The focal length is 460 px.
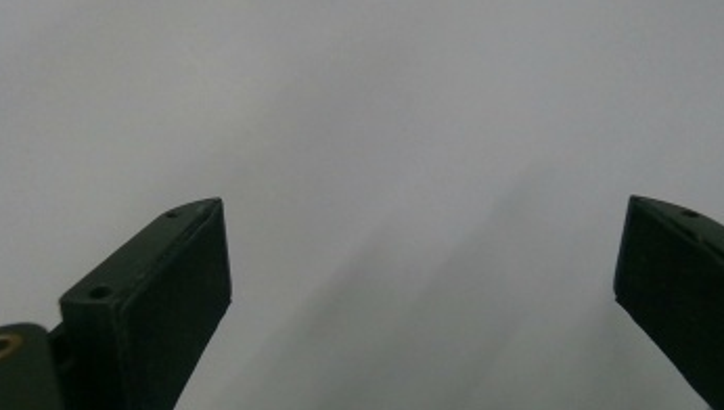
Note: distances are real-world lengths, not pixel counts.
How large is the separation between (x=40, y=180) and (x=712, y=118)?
0.768 feet

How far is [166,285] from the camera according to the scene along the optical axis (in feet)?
0.241

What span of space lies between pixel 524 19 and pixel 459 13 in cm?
2.4

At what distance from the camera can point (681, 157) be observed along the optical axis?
133 millimetres

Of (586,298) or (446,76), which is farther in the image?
(446,76)

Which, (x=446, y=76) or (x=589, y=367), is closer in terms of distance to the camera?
(x=589, y=367)

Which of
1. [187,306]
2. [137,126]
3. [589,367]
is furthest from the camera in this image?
[137,126]

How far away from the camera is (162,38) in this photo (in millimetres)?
193

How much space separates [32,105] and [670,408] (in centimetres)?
24.6

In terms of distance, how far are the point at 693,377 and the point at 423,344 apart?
0.064 metres

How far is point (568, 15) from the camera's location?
0.527 feet

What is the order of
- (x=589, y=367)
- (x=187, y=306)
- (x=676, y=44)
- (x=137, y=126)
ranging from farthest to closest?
(x=137, y=126)
(x=676, y=44)
(x=589, y=367)
(x=187, y=306)

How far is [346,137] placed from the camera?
157 mm

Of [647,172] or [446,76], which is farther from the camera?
[446,76]

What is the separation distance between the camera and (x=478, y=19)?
0.547 feet

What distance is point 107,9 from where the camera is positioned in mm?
206

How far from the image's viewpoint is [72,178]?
171 mm

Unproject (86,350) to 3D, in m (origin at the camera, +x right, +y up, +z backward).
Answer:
(-0.038, -0.020, -0.064)

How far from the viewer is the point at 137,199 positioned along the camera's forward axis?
0.162 m

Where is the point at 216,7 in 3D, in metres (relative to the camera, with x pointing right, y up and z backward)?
(-0.063, 0.085, -0.194)

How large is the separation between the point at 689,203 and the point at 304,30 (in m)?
0.146

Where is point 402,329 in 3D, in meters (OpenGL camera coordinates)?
(0.012, -0.035, -0.129)

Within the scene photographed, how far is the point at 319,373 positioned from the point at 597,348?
7.5cm
